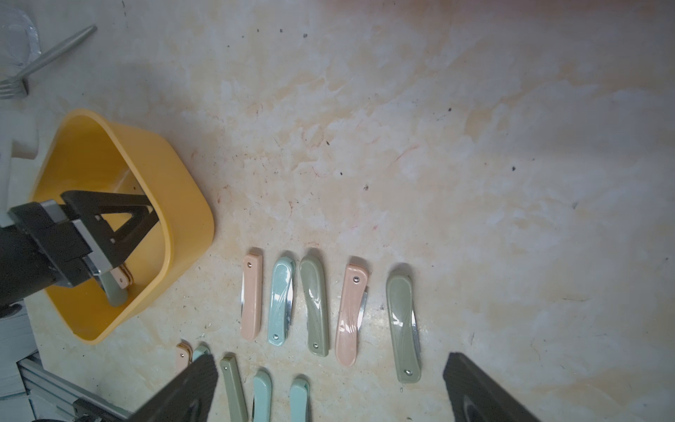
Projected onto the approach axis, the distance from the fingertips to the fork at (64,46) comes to 277 mm.
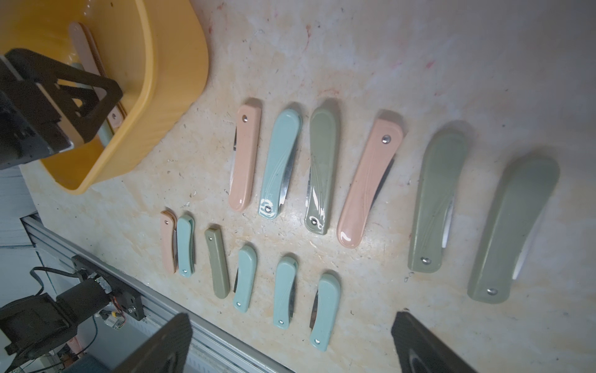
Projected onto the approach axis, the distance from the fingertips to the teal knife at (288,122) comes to 114 mm.
